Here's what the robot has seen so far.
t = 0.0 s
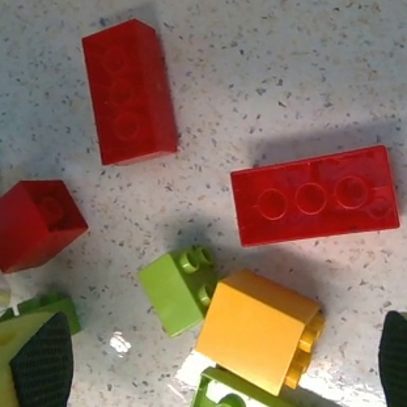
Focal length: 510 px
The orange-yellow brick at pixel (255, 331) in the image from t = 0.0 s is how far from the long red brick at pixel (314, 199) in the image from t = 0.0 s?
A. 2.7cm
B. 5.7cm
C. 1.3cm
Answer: B.
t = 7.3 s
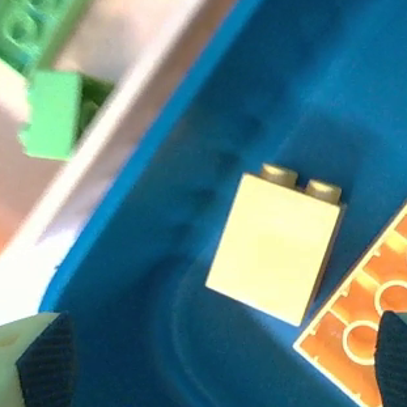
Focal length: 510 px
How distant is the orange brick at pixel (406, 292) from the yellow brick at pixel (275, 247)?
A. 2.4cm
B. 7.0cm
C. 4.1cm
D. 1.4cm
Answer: C.
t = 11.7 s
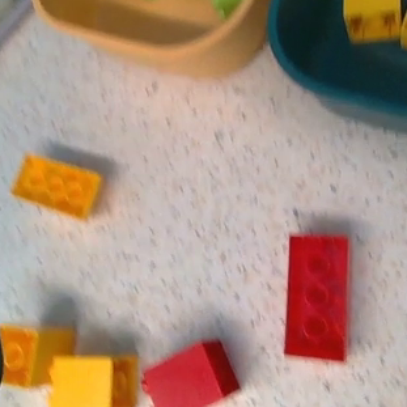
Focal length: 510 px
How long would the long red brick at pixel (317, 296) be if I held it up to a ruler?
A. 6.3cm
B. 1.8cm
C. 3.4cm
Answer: A.
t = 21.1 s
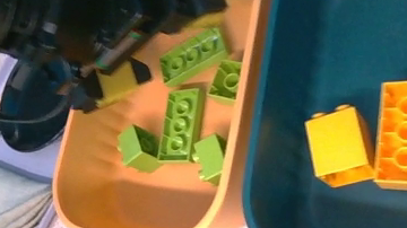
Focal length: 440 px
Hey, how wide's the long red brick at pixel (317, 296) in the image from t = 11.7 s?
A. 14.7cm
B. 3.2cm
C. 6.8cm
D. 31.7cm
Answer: B.
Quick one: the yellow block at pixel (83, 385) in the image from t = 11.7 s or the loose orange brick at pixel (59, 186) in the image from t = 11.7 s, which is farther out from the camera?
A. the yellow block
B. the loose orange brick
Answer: B.
